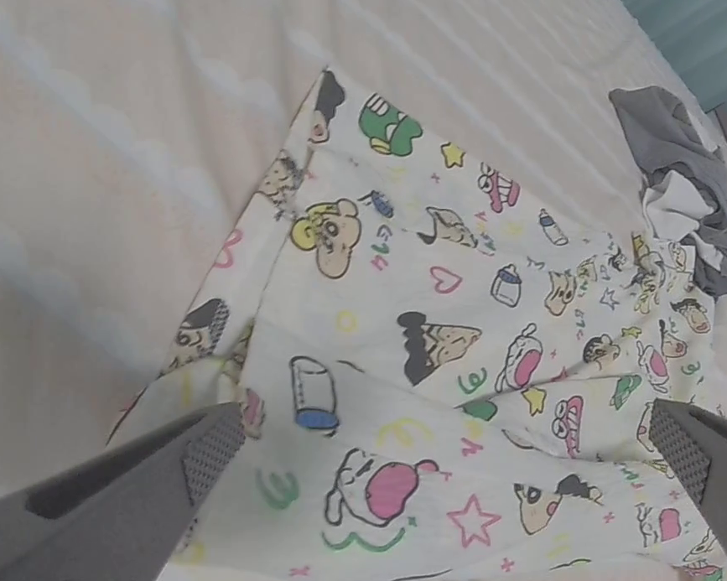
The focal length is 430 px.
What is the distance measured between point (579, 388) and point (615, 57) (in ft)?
2.25

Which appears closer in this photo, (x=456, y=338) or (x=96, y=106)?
(x=96, y=106)

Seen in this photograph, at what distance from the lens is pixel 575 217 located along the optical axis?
38.1cm

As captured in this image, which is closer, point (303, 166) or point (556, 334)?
point (303, 166)

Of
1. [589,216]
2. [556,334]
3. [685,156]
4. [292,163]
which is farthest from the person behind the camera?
[685,156]

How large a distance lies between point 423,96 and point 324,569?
0.31 metres

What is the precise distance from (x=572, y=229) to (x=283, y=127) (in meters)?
0.27

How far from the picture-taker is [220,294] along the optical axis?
197 millimetres

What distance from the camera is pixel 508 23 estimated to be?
439mm

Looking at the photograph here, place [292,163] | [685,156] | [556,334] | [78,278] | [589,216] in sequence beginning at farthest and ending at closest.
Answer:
[685,156], [589,216], [556,334], [292,163], [78,278]

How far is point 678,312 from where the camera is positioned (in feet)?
1.43

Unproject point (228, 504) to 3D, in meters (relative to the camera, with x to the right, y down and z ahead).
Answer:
(-0.048, 0.075, 0.149)

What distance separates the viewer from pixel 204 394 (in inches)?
7.05

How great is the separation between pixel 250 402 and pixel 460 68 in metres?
0.33

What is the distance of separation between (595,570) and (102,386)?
0.32m

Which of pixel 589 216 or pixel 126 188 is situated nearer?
pixel 126 188

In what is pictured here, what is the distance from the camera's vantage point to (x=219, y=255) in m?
0.20

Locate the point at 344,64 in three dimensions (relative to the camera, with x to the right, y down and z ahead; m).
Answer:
(-0.018, -0.156, 0.277)

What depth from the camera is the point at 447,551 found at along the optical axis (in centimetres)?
18.3

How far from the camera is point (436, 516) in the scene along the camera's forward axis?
0.616ft

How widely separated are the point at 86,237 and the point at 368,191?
148 mm

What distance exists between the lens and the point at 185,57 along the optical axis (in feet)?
0.71

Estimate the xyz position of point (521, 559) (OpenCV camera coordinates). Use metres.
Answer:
(0.079, 0.152, 0.217)
